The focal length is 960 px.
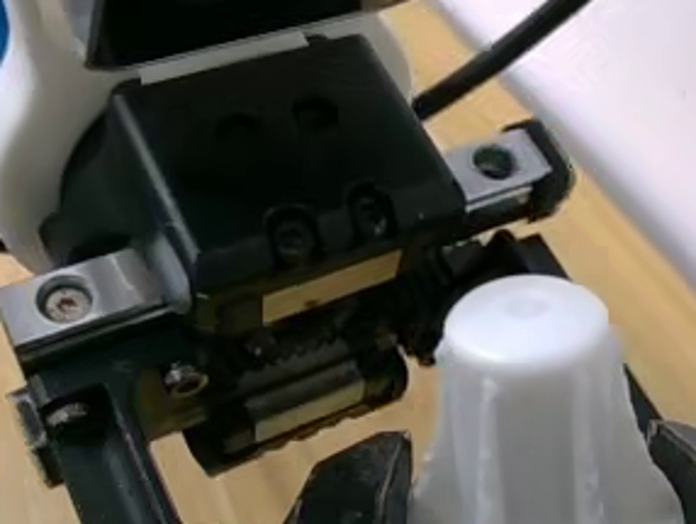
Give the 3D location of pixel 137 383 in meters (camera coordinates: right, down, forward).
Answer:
(-0.027, 0.016, 0.126)

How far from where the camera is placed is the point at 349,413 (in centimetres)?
15.3

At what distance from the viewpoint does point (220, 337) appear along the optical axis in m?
0.129

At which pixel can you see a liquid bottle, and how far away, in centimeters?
[534, 513], 7.5 centimeters

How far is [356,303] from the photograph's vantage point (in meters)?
0.138

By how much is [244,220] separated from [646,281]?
0.272m

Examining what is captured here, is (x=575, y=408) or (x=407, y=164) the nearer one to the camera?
(x=575, y=408)

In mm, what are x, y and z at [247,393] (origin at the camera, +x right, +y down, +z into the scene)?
(-14, 19, 138)

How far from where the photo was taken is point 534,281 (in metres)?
0.083

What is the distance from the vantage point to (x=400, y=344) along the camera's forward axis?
15.0 centimetres

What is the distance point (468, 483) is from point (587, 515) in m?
0.010

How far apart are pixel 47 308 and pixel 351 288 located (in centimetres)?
3.9

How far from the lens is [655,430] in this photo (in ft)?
0.295

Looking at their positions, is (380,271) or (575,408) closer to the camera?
(575,408)

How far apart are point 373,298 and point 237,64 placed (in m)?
0.037

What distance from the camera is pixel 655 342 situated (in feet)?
1.102

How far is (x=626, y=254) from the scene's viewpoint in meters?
0.373
